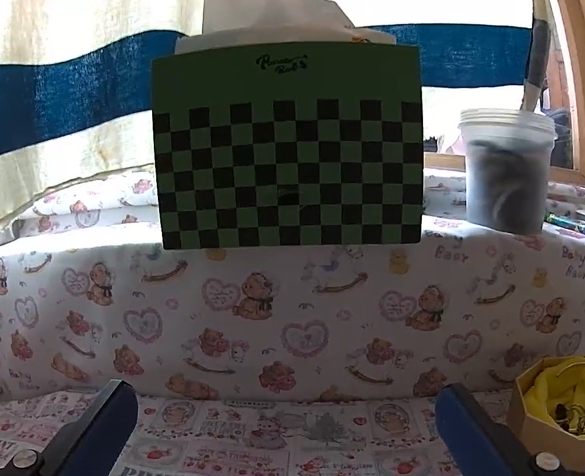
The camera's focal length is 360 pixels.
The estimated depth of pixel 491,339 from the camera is 260 mm.
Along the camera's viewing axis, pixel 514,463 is 57 mm out.
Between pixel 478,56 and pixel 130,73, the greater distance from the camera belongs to pixel 478,56.
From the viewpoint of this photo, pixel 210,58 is 200 mm away.
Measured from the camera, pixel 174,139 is 213 mm away.
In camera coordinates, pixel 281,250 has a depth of 251 mm.
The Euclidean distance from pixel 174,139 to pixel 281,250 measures 106 mm.
